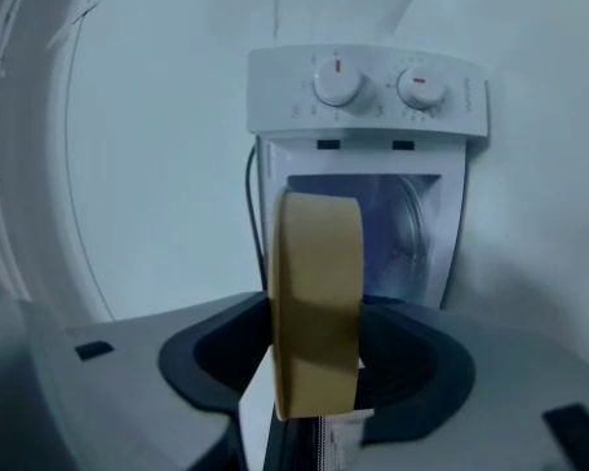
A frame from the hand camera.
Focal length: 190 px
the point at column 269, row 101–the container @ column 317, row 298 distance ... 16.7 cm
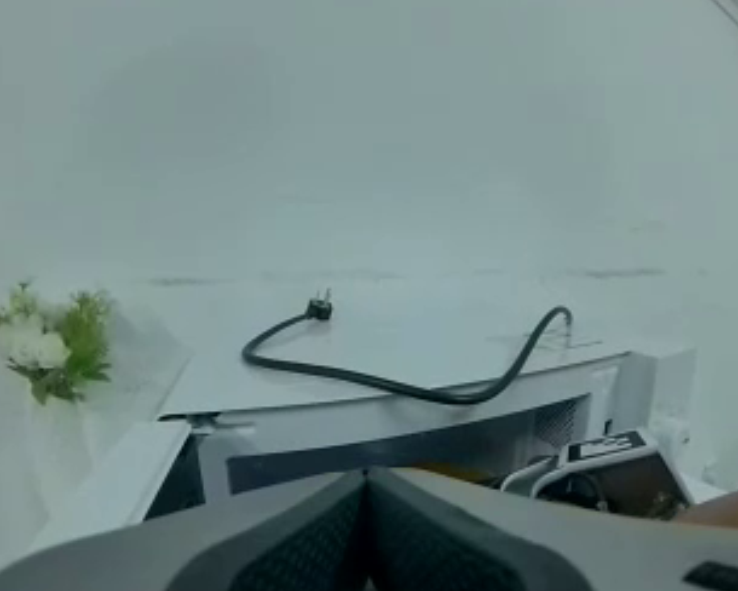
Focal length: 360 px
the microwave @ column 395, row 420–the point at column 581, row 345 distance ... 20.4 cm
